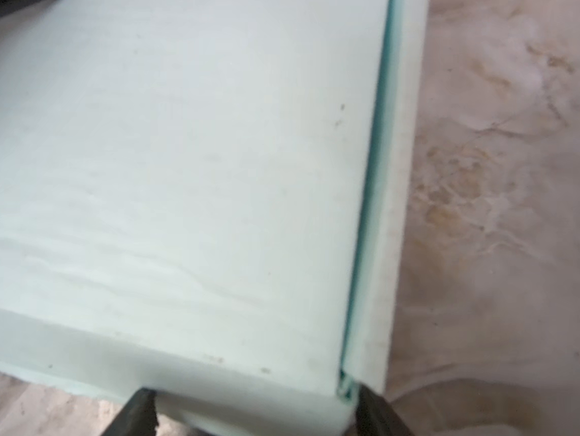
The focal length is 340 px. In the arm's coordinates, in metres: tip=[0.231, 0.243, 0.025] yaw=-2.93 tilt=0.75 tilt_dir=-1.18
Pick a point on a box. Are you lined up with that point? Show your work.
Box: pixel (120, 145)
Spot straight below the gripper: (259, 393)
Error right in the image ≈ -0.029 m
Error up in the image ≈ 0.062 m
Image right, in the arm's axes = (cos(yaw), sin(yaw)) = (cos(-2.93), sin(-2.93)) = (-0.978, -0.210)
Image up, in the arm's axes = (-sin(yaw), cos(yaw)) = (0.210, -0.978)
Move = error right × image right + error up × image up = -0.029 × (-0.978, -0.210) + 0.062 × (0.210, -0.978) = (0.041, -0.055) m
Target = tip + move = (0.231, 0.243) + (0.041, -0.055) = (0.272, 0.188) m
Distance to move = √(0.041² + (-0.055)²) = 0.069 m
Lined up (within 0.02 m)? 0.069 ≥ 0.02, so no
